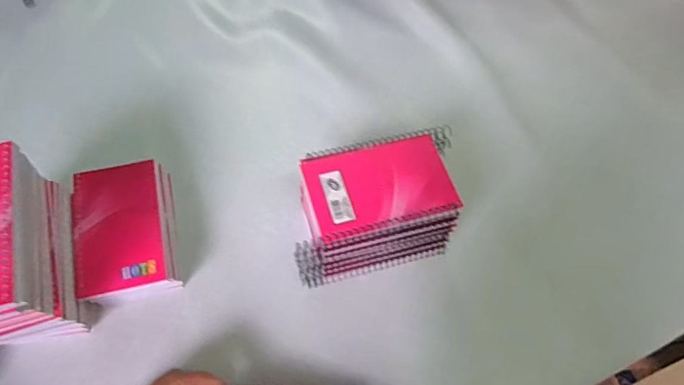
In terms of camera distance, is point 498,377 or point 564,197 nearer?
point 498,377

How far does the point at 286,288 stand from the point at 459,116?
0.281m

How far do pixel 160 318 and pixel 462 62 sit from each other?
17.79 inches

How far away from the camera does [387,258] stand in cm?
46.3

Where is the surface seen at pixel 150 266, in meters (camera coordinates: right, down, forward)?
(-0.176, 0.068, 0.410)

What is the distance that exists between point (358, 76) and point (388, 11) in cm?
11.3

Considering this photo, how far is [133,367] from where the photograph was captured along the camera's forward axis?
16.41 inches

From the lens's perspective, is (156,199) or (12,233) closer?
(12,233)

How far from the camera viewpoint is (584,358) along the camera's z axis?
1.458 feet

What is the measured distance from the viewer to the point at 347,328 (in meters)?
0.448

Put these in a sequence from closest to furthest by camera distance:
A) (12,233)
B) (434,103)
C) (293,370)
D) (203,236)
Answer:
(12,233), (293,370), (203,236), (434,103)

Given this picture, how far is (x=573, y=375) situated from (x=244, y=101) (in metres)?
0.448

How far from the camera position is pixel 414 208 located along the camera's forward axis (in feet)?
1.363

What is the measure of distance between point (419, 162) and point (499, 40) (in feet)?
0.832

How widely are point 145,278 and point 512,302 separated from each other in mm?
354

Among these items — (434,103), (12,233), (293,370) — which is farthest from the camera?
(434,103)

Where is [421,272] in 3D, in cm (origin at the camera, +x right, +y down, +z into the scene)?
(7.9, 8.1, 47.4)

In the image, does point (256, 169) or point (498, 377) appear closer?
point (498, 377)

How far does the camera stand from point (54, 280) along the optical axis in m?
0.362

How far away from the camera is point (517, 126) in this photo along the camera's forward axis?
54.1 cm

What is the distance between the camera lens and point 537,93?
553mm

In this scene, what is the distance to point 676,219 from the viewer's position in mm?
501

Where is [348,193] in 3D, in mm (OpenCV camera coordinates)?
(5, 1, 415)
